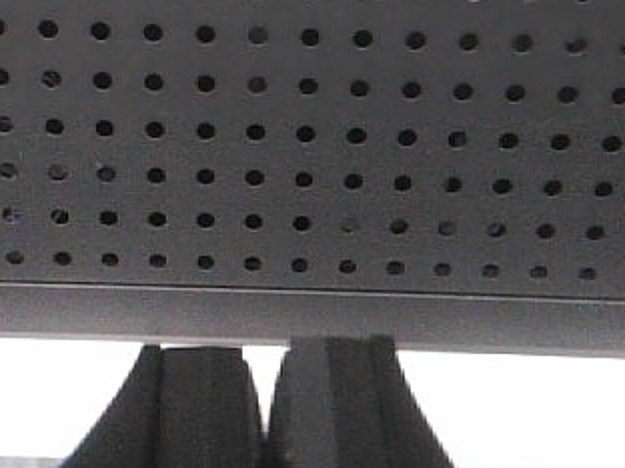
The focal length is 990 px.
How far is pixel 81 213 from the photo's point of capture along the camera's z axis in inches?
12.57

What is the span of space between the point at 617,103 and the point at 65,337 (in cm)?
19.8

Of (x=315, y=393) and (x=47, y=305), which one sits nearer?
(x=315, y=393)

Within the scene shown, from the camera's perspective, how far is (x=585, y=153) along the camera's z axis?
317mm

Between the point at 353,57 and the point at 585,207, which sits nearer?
the point at 353,57

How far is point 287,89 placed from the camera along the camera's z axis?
30.4 centimetres

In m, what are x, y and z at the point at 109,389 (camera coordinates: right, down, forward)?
(-0.068, 0.052, 0.331)

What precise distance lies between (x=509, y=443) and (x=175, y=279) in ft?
0.403

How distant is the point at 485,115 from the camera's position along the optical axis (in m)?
0.310

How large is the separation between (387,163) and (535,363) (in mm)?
90

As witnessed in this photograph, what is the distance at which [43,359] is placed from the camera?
335 mm

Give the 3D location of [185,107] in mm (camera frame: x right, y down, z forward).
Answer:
(-40, -40, 304)

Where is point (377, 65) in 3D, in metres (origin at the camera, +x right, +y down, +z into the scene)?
(0.020, -0.052, 0.301)

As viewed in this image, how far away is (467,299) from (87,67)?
148 mm

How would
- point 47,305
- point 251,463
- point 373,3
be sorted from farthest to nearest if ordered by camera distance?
1. point 47,305
2. point 373,3
3. point 251,463

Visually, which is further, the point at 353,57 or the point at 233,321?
the point at 233,321

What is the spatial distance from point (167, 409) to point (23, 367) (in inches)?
9.83

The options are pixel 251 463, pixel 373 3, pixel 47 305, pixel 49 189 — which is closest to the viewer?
pixel 251 463

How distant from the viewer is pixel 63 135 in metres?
0.306

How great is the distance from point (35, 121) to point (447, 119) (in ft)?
0.424

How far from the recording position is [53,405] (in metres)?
0.328

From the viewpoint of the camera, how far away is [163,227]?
1.062 ft

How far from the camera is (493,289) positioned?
1.110ft
